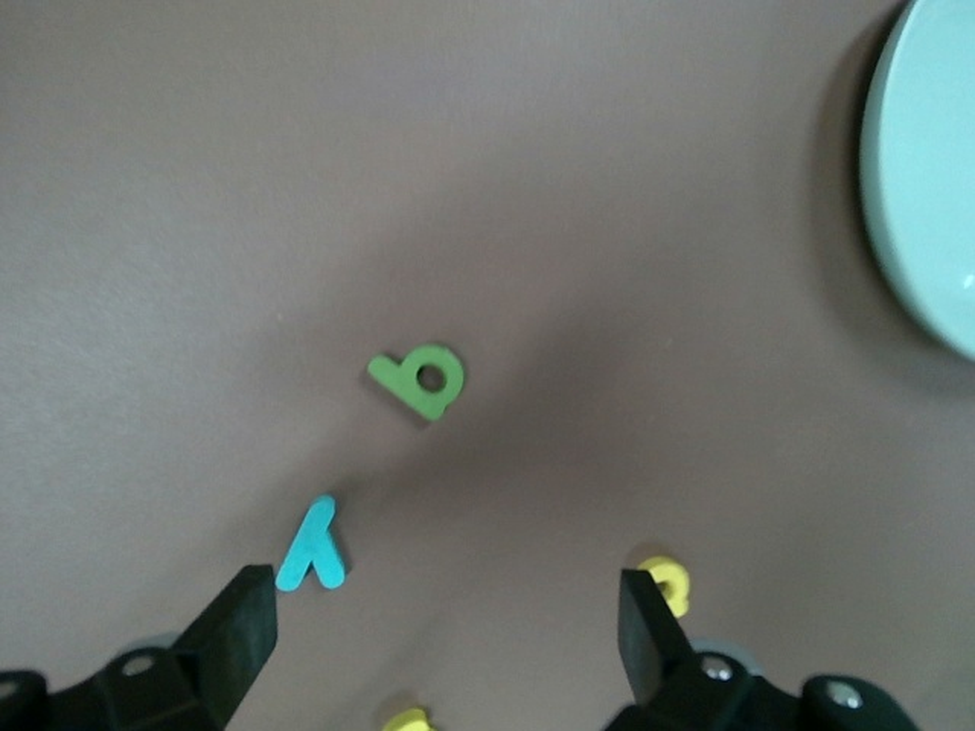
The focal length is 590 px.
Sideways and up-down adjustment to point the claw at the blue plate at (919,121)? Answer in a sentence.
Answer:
The sideways and vertical offset from the gripper's axis to the blue plate is 20.4 cm to the right and 15.8 cm up.
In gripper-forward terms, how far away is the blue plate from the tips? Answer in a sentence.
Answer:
Depth-wise, along the approach, the blue plate lies in front of the fingers by 11.6 cm.
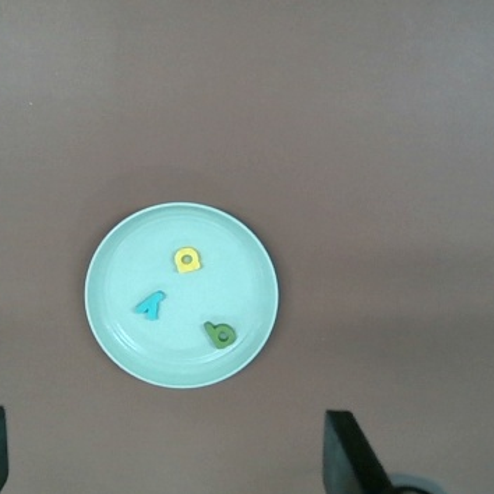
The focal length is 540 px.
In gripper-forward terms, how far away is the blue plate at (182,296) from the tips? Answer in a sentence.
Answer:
Depth-wise, along the approach, the blue plate lies in front of the fingers by 40.6 cm.
